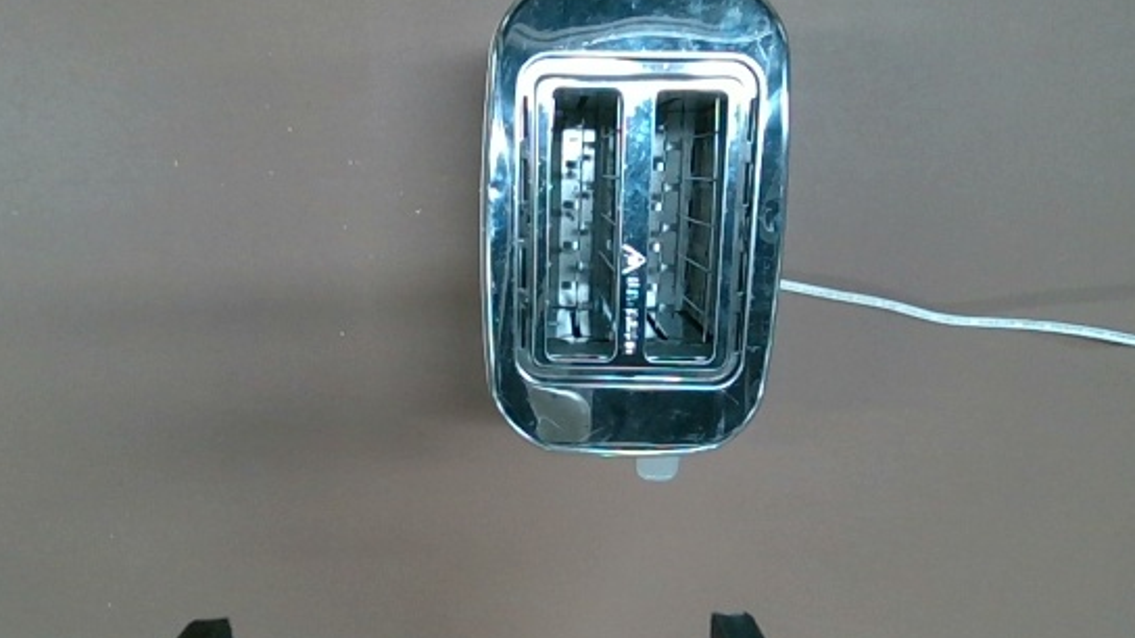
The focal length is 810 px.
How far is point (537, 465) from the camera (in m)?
0.625
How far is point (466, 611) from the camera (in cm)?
65.1
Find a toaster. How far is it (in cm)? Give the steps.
Location: (639, 209)
Opposite edges: (483, 216), (783, 209)
Apparent size = √((783 − 483)² + (216 − 209)²) = 300 px
Actual size ≈ 15.3 cm
Depth = focal length × actual size / apparent size = 810 × 15.3 / 300 = 41.3 cm
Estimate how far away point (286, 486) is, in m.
0.633
